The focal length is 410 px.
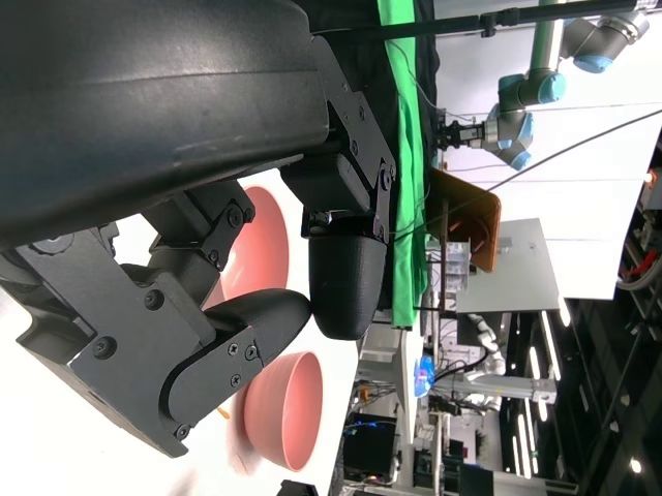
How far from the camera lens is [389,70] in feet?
2.959

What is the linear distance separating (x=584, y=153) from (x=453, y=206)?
1122 millimetres

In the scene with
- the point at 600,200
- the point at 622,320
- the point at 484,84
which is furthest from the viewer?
the point at 622,320

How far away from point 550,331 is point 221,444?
5725mm

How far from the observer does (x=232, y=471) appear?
0.402 m

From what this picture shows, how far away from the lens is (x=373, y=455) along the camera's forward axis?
243.8 cm

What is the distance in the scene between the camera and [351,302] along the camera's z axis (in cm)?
13.4

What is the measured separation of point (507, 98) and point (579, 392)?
5.359 m

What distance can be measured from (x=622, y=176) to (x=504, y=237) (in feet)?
2.610

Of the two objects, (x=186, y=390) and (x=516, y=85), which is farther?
(x=516, y=85)

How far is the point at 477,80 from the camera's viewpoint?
66.72 inches

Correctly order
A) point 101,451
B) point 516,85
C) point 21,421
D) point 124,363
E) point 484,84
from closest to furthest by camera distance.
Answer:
point 124,363 < point 21,421 < point 101,451 < point 516,85 < point 484,84

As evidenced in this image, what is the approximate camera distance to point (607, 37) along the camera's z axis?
4.663ft

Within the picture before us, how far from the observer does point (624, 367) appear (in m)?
4.478

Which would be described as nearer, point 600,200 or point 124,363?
point 124,363

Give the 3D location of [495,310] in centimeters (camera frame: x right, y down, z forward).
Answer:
(54.2, 21.3, 138.9)

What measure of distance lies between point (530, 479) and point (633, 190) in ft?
14.319

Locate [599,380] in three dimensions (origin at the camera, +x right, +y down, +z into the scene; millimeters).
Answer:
(3238, 1640, 5000)

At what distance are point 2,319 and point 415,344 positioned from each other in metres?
1.370

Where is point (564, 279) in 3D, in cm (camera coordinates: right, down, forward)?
(122.3, 17.0, 218.9)

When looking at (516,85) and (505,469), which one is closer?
(516,85)

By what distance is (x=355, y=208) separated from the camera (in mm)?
127

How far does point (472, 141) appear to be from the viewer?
139.8cm
